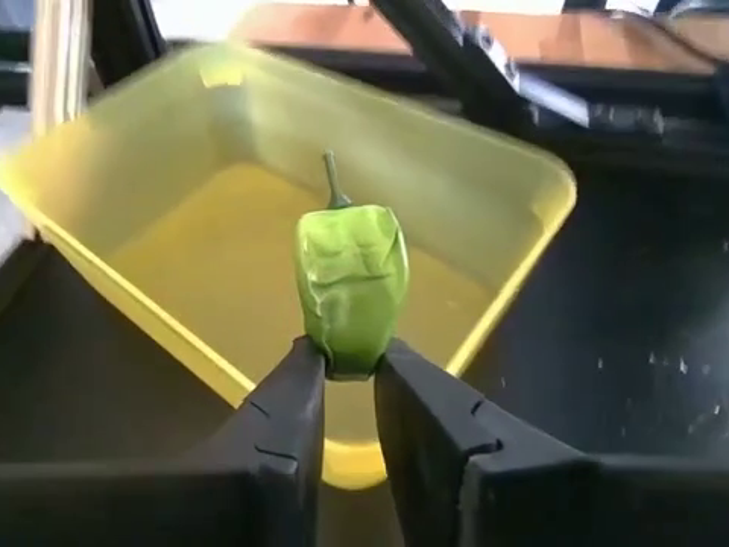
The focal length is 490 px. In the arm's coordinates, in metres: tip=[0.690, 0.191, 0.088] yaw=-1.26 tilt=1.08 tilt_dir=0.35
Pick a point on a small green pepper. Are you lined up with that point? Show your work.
Small green pepper: at (350, 289)
Going straight down, the gripper lands at: (358, 358)
Gap right in the image ≈ -0.001 m
Gap up in the image ≈ -0.003 m
Image right, in the arm's axes = (cos(yaw), sin(yaw)) = (cos(-1.26), sin(-1.26)) = (0.306, -0.952)
Image up, in the arm's axes = (-sin(yaw), cos(yaw)) = (0.952, 0.306)
Move = gap right * image right + gap up * image up = -0.001 * (0.306, -0.952) + (-0.003) * (0.952, 0.306) = (-0.003, 0.000) m
Goal = tip + move = (0.690, 0.191) + (-0.003, 0.000) = (0.687, 0.191) m
Length of the move = sqrt((-0.003)^2 + 0.000^2) = 0.003 m
Lined up (within 0.02 m)? 0.003 < 0.02, so yes
